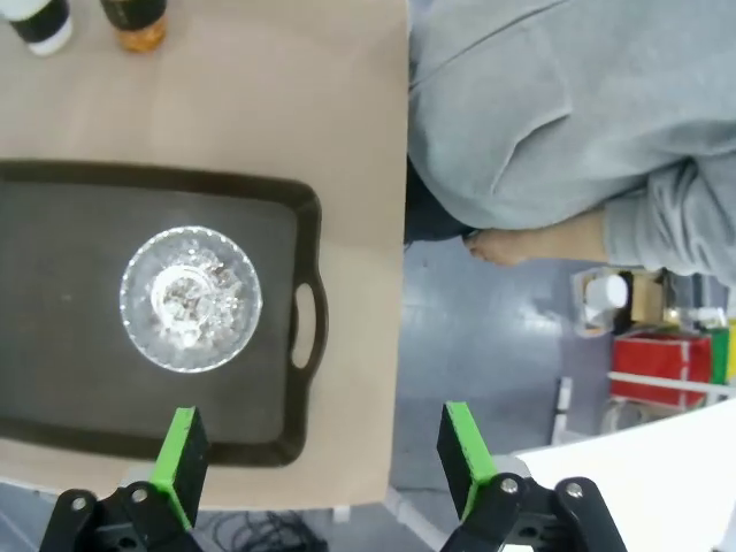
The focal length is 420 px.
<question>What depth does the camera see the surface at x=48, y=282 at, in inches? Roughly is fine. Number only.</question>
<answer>13</answer>
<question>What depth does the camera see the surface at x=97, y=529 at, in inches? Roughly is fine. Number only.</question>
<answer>3</answer>
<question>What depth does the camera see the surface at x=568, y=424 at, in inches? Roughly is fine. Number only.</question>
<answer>69</answer>
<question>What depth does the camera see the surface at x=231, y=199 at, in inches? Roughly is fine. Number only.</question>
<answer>16</answer>
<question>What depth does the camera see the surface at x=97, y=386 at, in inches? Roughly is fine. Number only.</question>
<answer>14</answer>
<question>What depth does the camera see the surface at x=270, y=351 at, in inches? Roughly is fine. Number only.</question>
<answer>16</answer>
